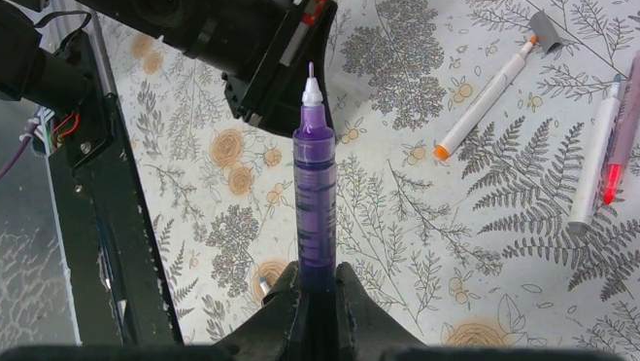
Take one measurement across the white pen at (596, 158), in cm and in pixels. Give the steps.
True span ~ 11.2 cm
Edges: (577, 235), (617, 74)
Apparent span = sqrt((617 - 577)**2 + (235 - 74)**2) = 166 px
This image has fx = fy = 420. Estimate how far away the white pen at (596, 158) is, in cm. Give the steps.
Depth = focal length * true span / apparent span = 420 * 11.2 / 166 = 28.3 cm
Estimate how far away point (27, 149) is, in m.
0.57
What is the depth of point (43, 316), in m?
0.48
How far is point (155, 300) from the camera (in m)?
0.41
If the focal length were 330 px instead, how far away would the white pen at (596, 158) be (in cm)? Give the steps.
Depth = focal length * true span / apparent span = 330 * 11.2 / 166 = 22.3 cm
